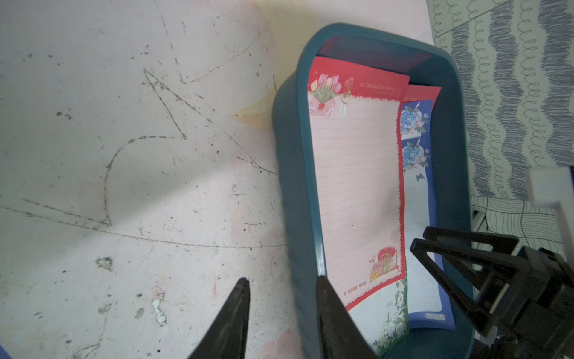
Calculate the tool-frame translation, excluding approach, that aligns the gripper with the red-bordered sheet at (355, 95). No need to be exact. Move the gripper 8 cm right and 6 cm up.
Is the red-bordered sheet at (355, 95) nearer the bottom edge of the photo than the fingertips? No.
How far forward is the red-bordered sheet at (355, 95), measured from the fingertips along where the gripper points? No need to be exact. I'd say 16 cm.
